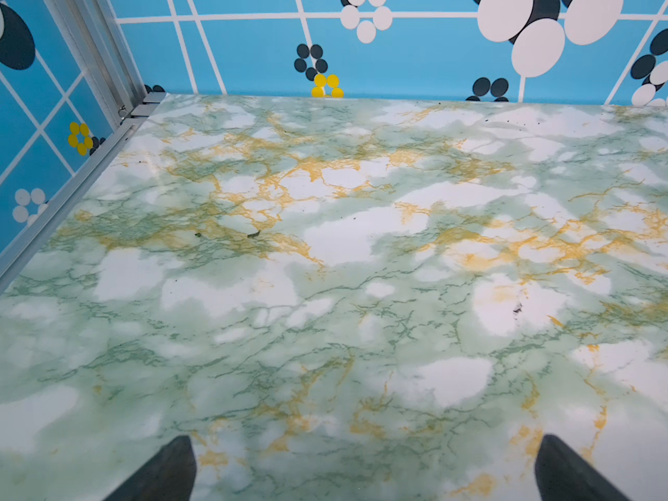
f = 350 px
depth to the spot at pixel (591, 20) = 14 inches
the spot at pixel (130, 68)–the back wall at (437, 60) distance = 14 inches
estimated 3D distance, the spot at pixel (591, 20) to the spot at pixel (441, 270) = 13 inches
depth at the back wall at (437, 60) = 15 inches
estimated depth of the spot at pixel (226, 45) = 16 inches
